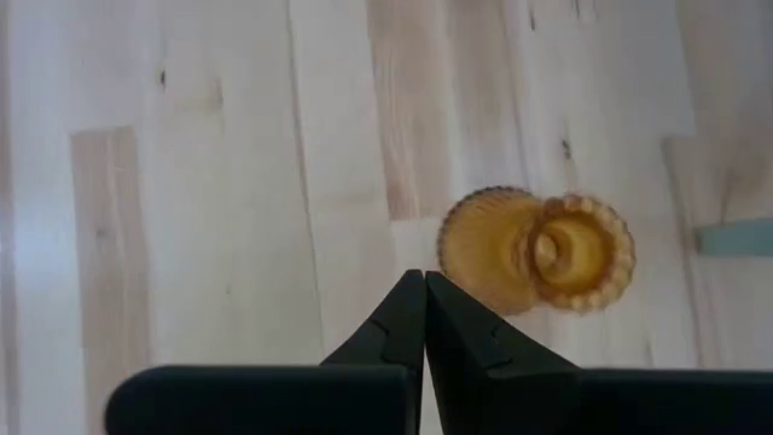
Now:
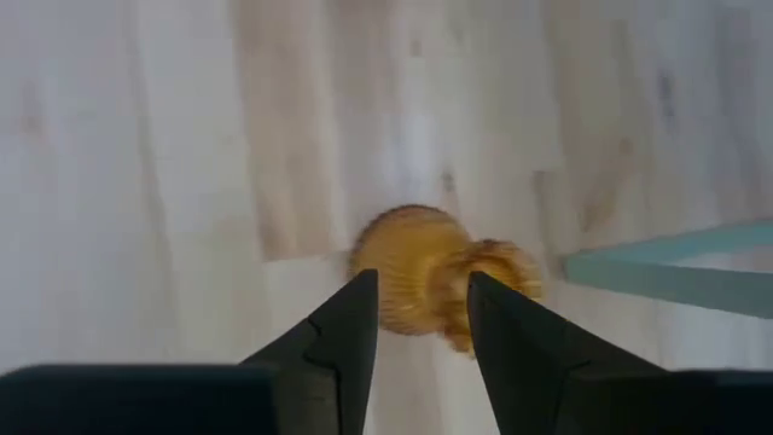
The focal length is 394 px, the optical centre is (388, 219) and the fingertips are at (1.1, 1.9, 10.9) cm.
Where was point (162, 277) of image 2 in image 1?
[304, 232]
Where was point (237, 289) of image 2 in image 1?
[365, 244]
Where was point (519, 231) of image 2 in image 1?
[645, 199]
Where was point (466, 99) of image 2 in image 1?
[586, 69]
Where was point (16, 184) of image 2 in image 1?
[199, 152]
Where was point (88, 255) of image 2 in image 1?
[249, 211]
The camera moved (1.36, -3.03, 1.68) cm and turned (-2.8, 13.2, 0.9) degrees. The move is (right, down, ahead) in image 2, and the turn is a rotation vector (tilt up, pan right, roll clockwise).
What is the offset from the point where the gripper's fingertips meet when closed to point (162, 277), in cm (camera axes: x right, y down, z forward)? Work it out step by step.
In image 1: (304, 232)
Lens distortion: small
Without the rotation = (304, 232) rotated by (2.8, -13.2, -0.9) degrees = (202, 215)
Shift in y = 215 − 277 = -62 px
Pixels from centre = 215 − 219 = -4 px
Depth = (focal length × move down − pixels from centre × move ahead) ÷ shift = (394 × (-3.03) − (-4) × 1.68) ÷ (-62) = (-1193.82 − (-6.72)) ÷ (-62) = -1187.1 ÷ (-62) = 19.1 cm
Right of the camera = (x − centre x) × depth ÷ focal length = (162 − 388) × 19.1 ÷ 394 = -11.0 cm
Down from the camera = (y − centre y) × depth ÷ focal length = (277 − 219) × 19.1 ÷ 394 = 2.8 cm
Offset = (right, down, depth) − fingertips = (-11.0, 2.8, 19.1) − (1.1, 1.9, 10.9) = (-12.1, 0.9, 8.2) cm
If I closed now, would that point be between the fingertips? no
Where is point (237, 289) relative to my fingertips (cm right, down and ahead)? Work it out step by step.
In image 1: (365, 244)
Lens distortion: small
Without the rotation = (365, 244) rotated by (2.8, -13.2, -0.9) degrees = (271, 226)
Shift in y = 226 − 289 = -63 px
Pixels from centre = 226 − 219 = 7 px
Depth = (focal length × move down − pixels from centre × move ahead) ÷ shift = (394 × (-3.03) − 7 × 1.68) ÷ (-63) = (-1193.82 − 11.76) ÷ (-63) = -1205.58 ÷ (-63) = 19.1 cm
Right of the camera = (x − centre x) × depth ÷ focal length = (237 − 388) × 19.1 ÷ 394 = -7.3 cm
Down from the camera = (y − centre y) × depth ÷ focal length = (289 − 219) × 19.1 ÷ 394 = 3.4 cm
Offset = (right, down, depth) − fingertips = (-7.3, 3.4, 19.1) − (1.1, 1.9, 10.9) = (-8.4, 1.5, 8.2) cm
If I closed now, would that point be between the fingertips? no
